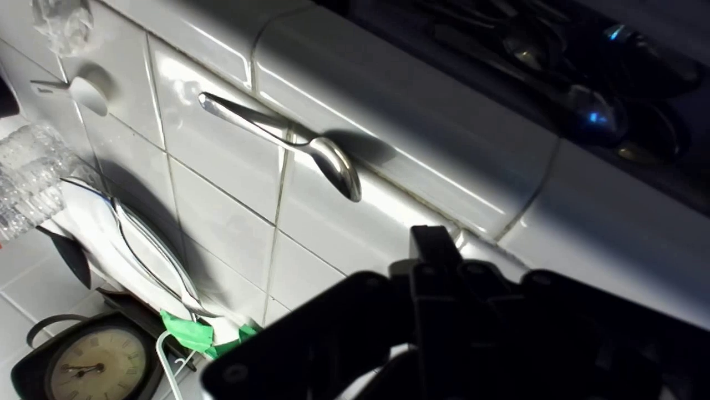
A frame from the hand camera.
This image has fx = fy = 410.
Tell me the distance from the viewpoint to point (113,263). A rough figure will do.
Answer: 0.60 m
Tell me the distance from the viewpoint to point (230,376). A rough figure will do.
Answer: 0.08 m
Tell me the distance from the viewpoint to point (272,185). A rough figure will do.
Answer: 0.28 m
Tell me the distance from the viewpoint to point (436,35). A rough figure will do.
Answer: 0.33 m
